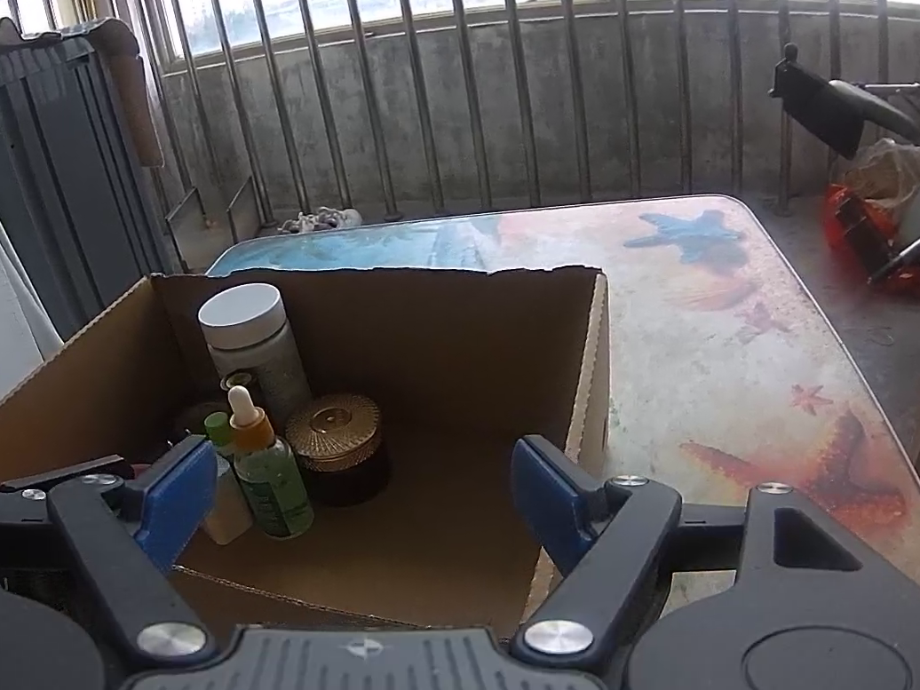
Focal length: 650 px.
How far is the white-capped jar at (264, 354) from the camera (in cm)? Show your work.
Real size ≈ 4.7 cm
Edges: (217, 370), (295, 344)
Size in pixels = √((295 − 217)² + (370 − 344)²) = 82 px
Depth = focal length × real size ÷ size in pixels = 650 × 4.7 ÷ 82 = 37.3 cm
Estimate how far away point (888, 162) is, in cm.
110.3
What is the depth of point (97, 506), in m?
0.080
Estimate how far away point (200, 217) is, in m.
2.050
